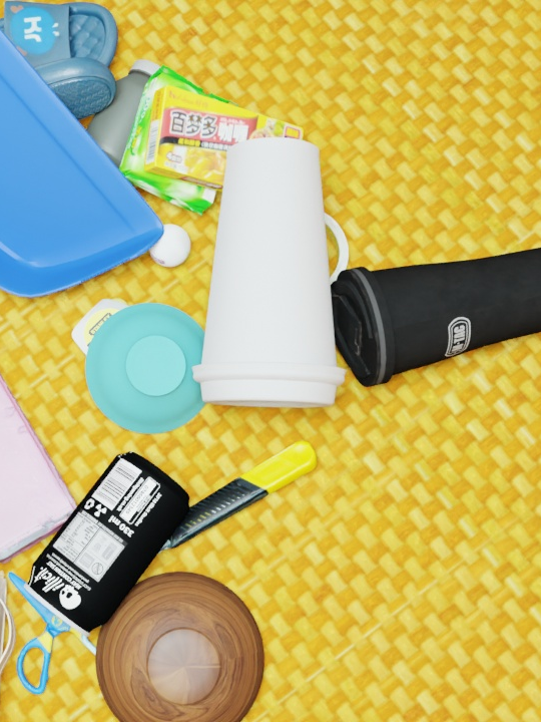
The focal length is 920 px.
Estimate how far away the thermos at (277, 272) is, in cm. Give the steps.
Edges: (269, 138), (269, 406)
Real size across the view ≈ 23.4 cm
Size in the image = 406 - 138 = 268 px
Distance = focal length * real size / size in the image = 920 * 23.4 / 268 = 80.3 cm
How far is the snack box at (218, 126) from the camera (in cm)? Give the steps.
Edges: (154, 95), (302, 138)
Real size across the view ≈ 14.2 cm
Size in the image = sqrt((302 - 154)^2 + (138 - 95)^2) = 154 px
Distance = focal length * real size / size in the image = 920 * 14.2 / 154 = 84.8 cm
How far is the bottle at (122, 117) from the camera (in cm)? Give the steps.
Edges: (148, 60), (109, 157)
Real size across the view ≈ 10.1 cm
Size in the image = sqrt((148 - 109)^2 + (157 - 60)^2) = 105 px
Distance = focal length * real size / size in the image = 920 * 10.1 / 105 = 88.5 cm
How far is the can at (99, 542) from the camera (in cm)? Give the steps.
Edges: (164, 472), (58, 613)
Real size across the view ≈ 15.2 cm
Size in the image = sqrt((164 - 58)^2 + (613 - 472)^2) = 176 px
Distance = focal length * real size / size in the image = 920 * 15.2 / 176 = 79.5 cm
